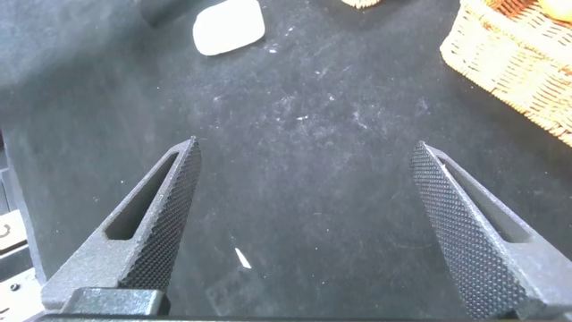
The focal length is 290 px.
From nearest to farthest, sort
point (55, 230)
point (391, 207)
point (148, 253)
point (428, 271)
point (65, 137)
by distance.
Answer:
point (148, 253) → point (428, 271) → point (391, 207) → point (55, 230) → point (65, 137)

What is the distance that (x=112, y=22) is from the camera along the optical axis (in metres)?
0.43

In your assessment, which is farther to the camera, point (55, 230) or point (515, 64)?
point (55, 230)

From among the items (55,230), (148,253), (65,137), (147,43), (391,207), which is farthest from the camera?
(147,43)

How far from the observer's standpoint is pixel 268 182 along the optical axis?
11.18 inches

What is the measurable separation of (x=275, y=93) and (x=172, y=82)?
0.454 feet

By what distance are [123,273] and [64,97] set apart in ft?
1.43

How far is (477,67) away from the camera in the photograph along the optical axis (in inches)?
10.24

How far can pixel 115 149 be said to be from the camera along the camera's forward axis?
0.34 m

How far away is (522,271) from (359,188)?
19.1 centimetres

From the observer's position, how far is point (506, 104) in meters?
0.26

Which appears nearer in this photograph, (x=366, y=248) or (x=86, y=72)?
(x=366, y=248)

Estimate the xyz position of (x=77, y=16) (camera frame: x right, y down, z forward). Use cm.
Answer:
(-33.3, -23.7, 46.2)

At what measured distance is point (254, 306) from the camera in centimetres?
24.6

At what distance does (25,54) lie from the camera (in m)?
0.46

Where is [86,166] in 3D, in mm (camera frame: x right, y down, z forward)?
(-237, 3, 345)

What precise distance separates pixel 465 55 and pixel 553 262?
9.74 inches

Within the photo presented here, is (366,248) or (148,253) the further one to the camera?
(366,248)

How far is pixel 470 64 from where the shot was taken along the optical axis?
265mm

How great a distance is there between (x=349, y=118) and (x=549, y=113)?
6.31 inches

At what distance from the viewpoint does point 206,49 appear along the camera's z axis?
358 mm

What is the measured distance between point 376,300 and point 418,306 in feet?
0.10

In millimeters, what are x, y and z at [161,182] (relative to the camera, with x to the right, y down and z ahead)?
(-45, 7, 106)
